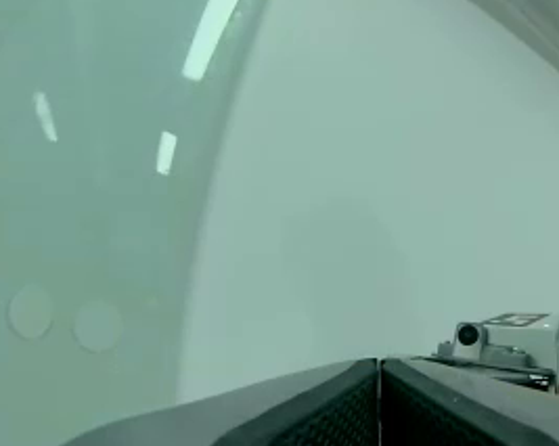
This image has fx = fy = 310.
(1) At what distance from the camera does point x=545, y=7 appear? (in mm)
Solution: The depth is 1422 millimetres.
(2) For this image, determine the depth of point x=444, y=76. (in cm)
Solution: 83.7 centimetres from the camera.
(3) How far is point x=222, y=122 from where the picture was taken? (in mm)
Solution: Approximately 618 millimetres.
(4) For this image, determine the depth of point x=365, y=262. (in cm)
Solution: Roughly 60.9 centimetres from the viewpoint.
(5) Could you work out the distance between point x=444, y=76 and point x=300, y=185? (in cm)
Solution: roughly 64.3 centimetres
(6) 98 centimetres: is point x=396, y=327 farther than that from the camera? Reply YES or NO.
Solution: NO
